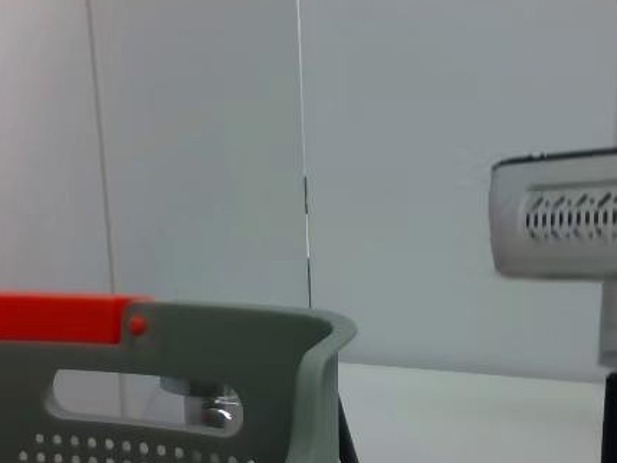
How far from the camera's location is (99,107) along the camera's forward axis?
624mm

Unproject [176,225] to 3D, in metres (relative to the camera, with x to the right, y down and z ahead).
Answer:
(-0.109, -0.005, 0.725)

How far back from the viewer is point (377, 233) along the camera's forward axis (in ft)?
3.146

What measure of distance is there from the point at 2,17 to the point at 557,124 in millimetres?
542

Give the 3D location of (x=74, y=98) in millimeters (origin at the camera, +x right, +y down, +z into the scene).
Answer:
(-158, -90, 597)

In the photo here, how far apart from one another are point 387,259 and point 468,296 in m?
0.096

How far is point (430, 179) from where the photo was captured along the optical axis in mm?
927

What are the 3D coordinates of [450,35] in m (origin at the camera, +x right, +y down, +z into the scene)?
(0.144, -0.198, 0.898)

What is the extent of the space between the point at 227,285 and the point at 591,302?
36.4cm

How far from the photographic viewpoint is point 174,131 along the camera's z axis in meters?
0.721

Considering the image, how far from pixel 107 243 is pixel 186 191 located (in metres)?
0.122

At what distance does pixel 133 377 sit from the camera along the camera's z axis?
0.653m

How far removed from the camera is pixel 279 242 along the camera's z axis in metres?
0.924

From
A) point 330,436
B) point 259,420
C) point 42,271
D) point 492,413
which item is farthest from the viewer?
point 492,413

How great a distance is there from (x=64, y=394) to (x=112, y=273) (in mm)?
97

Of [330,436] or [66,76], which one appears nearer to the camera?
[330,436]

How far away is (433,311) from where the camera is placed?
3.099 feet

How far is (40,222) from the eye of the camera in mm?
567

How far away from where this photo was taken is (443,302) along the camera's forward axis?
939mm

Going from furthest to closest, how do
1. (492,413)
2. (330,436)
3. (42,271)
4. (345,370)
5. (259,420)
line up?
(345,370), (492,413), (42,271), (259,420), (330,436)

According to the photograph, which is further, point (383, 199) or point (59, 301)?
point (383, 199)

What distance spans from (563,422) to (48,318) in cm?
49.5
